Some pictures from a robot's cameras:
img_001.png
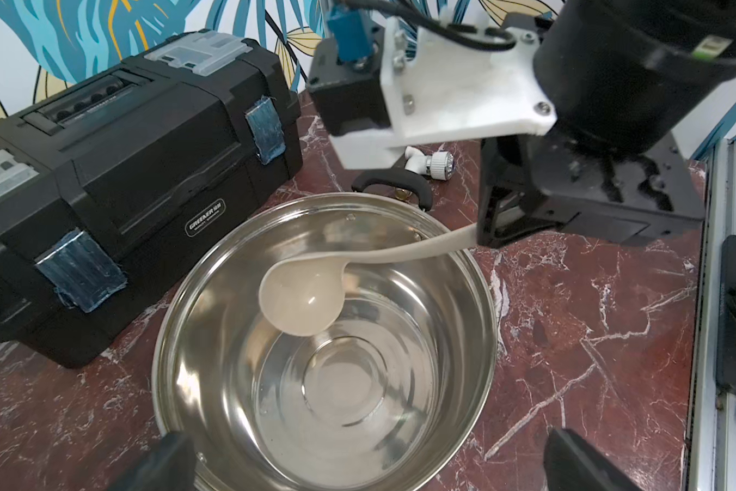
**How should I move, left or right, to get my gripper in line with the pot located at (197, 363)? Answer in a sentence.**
Measured against the claw, the pot located at (197, 363) lies left.

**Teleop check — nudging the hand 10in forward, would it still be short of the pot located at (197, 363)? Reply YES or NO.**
NO

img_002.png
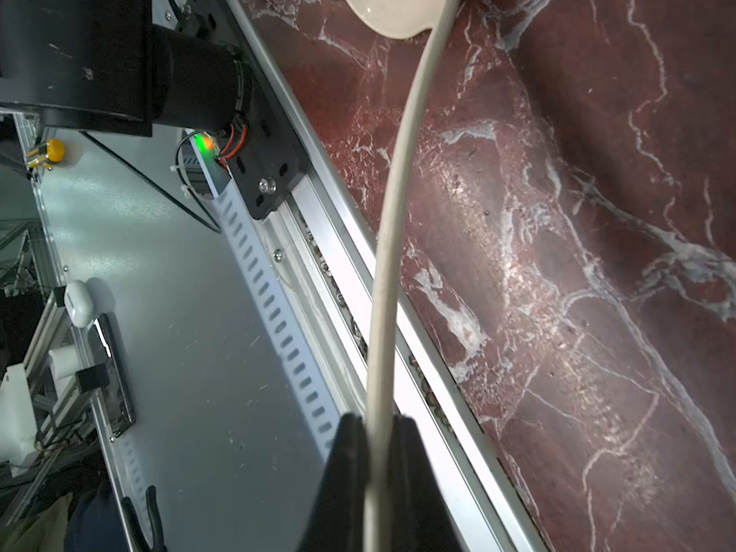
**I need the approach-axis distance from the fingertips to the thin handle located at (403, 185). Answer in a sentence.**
In the gripper's forward direction, the gap from the tips to the thin handle located at (403, 185) measures 1.7in.

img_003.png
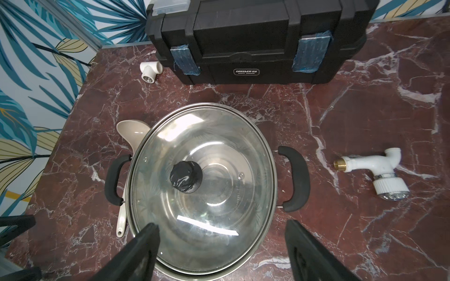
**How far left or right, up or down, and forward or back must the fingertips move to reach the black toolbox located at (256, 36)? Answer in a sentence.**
Using the gripper's own axes, the move from the fingertips to the black toolbox located at (256, 36) is 2.4in to the right, 4.4in up and 10.5in forward.

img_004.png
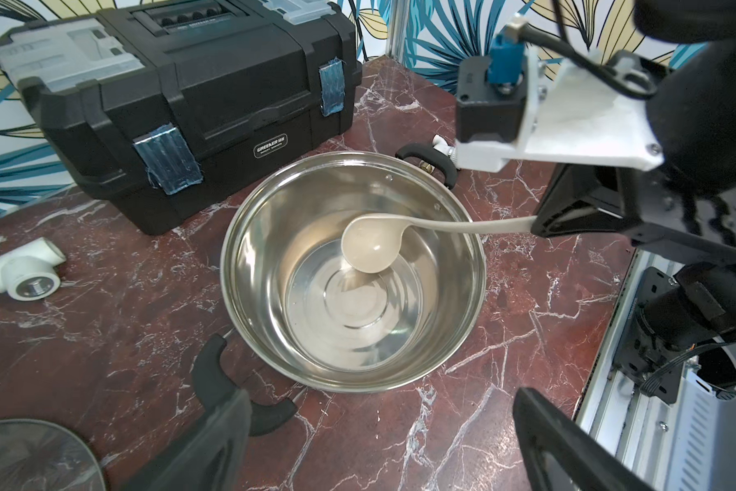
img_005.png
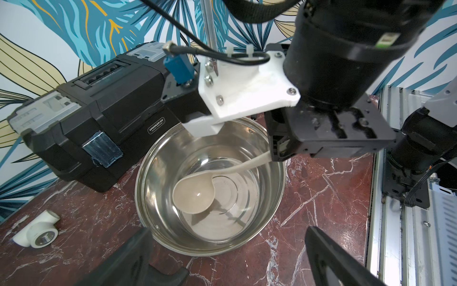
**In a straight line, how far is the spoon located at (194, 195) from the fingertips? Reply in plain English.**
Straight-line range from the fingertips to the spoon located at (194, 195): 9.9in.

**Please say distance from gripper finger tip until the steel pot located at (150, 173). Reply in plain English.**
Straight-line range from the fingertips to the steel pot located at (150, 173): 10.2in.

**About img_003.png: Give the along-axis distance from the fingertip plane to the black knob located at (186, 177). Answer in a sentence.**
The forward distance from the fingertips along the gripper's axis to the black knob located at (186, 177) is 4.3in.

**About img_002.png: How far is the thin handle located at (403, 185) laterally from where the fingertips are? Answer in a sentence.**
The side offset from the fingertips to the thin handle located at (403, 185) works out to 0.2in to the right.

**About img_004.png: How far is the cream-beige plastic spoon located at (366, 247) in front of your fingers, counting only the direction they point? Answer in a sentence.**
The remaining forward travel before the fingers are even with the cream-beige plastic spoon located at (366, 247) is 10.4in.

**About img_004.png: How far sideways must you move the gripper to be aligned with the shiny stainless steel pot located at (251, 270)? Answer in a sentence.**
The side-to-side move that centers the gripper on the shiny stainless steel pot located at (251, 270) is 5.4in to the left.

